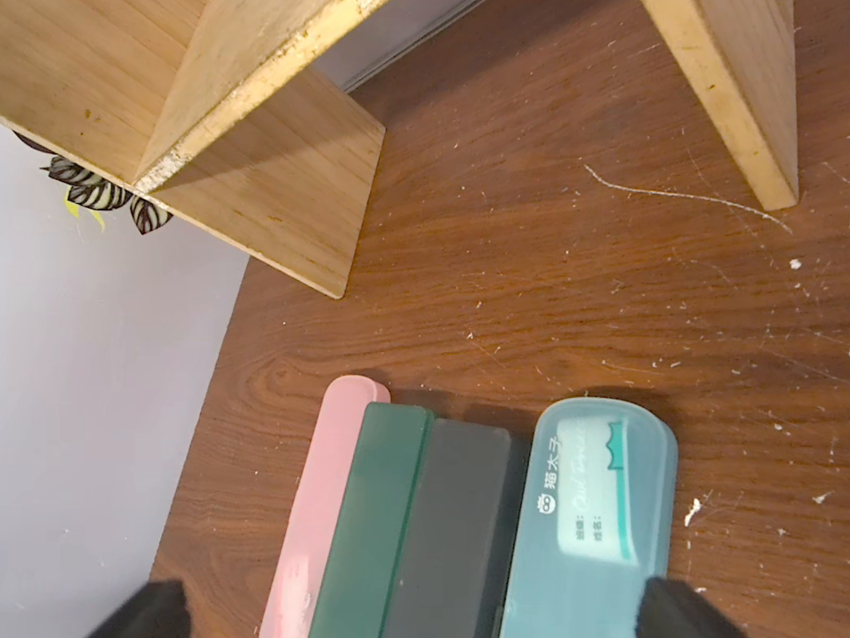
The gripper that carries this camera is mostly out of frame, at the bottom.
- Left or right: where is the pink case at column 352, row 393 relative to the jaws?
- left
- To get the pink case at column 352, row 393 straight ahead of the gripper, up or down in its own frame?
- down
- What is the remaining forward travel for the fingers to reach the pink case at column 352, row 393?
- around 318 millimetres
